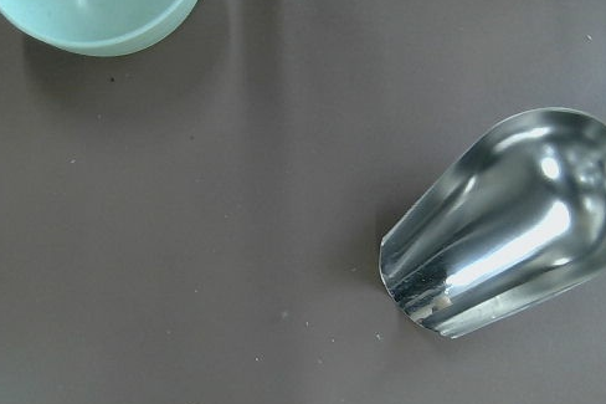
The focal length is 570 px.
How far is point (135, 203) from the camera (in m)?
0.363
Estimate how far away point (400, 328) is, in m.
0.346
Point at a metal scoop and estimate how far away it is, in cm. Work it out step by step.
Location: (515, 224)
Edge pixels: (515, 116), (589, 279)
Size in pixels = √((589 - 515)² + (279 - 116)²) = 179 px
Real size ≈ 9.7 cm
Depth = focal length · real size / size in pixels = 570 · 9.7 / 179 = 30.9 cm
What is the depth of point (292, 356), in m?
0.349
